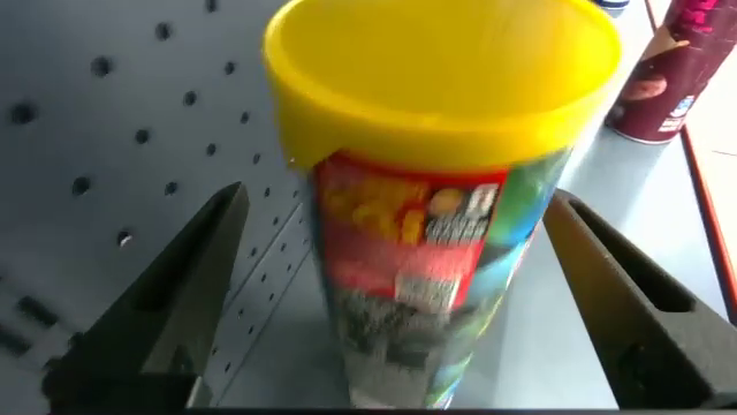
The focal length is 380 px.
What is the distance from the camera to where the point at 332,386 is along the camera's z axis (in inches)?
9.18

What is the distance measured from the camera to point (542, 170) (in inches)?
2.75

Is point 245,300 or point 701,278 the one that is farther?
point 701,278

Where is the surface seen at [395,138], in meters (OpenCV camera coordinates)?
(0.004, -0.013, 0.063)

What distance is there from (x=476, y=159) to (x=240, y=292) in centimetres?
18.6

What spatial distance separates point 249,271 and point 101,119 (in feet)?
0.39

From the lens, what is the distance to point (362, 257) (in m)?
0.09

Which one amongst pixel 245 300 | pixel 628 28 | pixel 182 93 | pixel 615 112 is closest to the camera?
pixel 182 93

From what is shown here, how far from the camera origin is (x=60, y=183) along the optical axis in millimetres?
117

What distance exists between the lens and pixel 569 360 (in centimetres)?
23.8

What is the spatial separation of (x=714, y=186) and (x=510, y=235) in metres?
0.37

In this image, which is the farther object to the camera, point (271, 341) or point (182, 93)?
point (271, 341)

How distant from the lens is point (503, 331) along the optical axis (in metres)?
0.25

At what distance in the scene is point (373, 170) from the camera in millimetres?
68

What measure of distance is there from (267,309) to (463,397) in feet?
0.44

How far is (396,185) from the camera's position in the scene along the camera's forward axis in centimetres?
6.9

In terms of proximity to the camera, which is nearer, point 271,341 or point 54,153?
point 54,153

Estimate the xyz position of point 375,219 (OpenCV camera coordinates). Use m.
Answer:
(0.001, 0.000, 0.077)

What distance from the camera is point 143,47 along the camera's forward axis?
0.13 m

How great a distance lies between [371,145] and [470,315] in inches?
2.47

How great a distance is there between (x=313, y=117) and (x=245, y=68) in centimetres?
13.4

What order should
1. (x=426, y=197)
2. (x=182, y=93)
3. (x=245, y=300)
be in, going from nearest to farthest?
(x=426, y=197) → (x=182, y=93) → (x=245, y=300)

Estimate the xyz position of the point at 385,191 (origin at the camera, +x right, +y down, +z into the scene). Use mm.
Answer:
(3, -5, 71)
